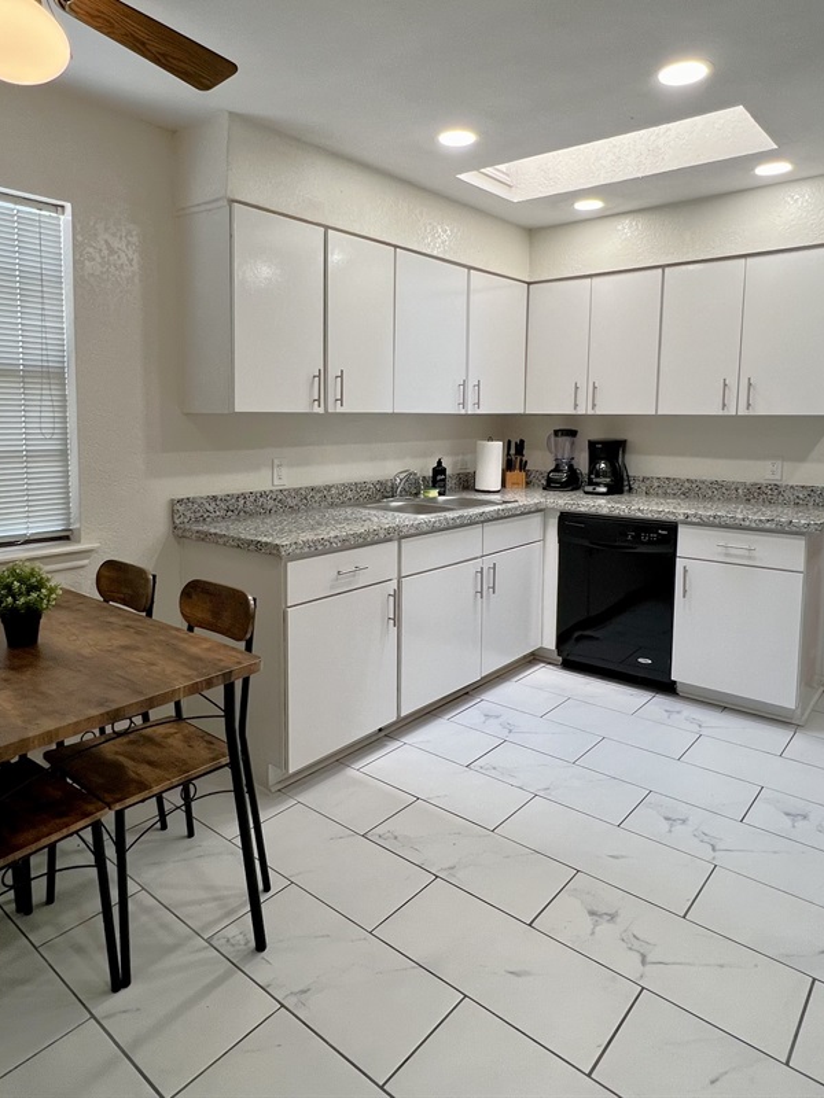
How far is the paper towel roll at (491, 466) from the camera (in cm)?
447.3
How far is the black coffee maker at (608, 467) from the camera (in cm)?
439.5
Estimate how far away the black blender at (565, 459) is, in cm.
455.5
